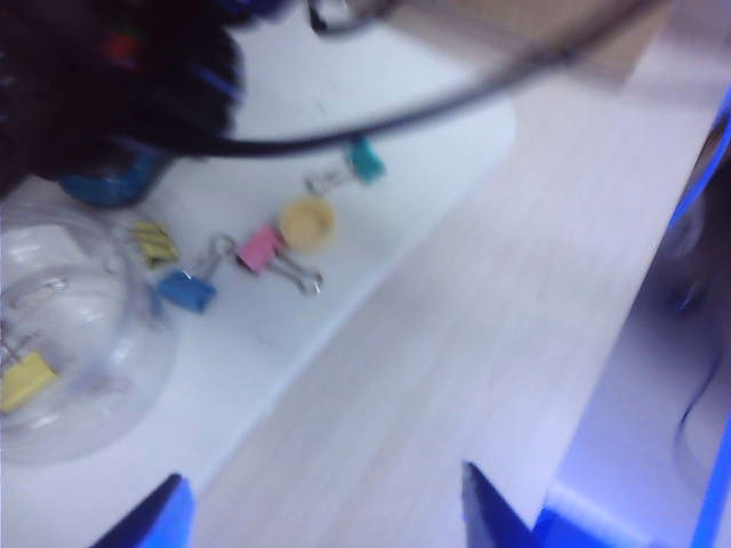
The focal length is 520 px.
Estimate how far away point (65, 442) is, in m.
0.242
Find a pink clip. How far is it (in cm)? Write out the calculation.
Location: (259, 250)
Opposite edges: (245, 264), (278, 234)
Span in pixels = sqrt((278 - 245)^2 + (264 - 234)^2) = 45 px
True span: about 2.6 cm
Distance = focal length * true span / span in pixels = 520 * 2.6 / 45 = 30.0 cm
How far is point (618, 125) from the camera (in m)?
0.458
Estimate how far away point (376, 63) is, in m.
0.383
